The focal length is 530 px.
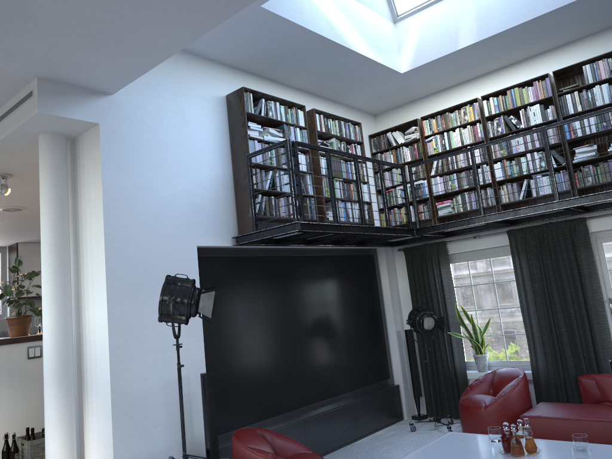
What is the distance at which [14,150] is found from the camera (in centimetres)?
520

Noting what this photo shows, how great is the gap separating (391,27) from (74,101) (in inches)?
163

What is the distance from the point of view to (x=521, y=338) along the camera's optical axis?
22.4 ft

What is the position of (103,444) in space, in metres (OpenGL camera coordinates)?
(-1.67, -1.95, -4.37)

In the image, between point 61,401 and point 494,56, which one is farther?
point 494,56

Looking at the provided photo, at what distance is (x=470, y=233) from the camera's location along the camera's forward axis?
7210 mm

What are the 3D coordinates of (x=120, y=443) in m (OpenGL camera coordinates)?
(-1.52, -1.92, -4.33)

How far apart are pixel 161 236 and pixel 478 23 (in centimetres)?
434

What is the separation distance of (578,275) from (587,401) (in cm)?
140

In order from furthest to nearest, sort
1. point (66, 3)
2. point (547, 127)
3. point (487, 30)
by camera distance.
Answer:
point (487, 30) → point (547, 127) → point (66, 3)

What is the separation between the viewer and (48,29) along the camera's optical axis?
3.73 meters

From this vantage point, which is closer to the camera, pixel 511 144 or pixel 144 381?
pixel 144 381

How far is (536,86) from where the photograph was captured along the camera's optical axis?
649 cm

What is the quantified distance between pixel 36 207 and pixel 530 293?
685 cm

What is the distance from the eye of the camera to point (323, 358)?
653cm

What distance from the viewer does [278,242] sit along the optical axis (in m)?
6.08

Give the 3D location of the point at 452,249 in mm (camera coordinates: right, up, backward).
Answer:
(2035, -575, -7375)

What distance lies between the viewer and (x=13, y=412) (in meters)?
5.27

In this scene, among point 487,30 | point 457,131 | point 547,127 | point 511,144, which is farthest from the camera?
point 457,131

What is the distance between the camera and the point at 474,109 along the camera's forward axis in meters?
7.00

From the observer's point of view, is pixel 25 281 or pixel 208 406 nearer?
pixel 208 406

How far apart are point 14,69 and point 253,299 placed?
10.5 ft

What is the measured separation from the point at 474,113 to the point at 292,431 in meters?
4.56
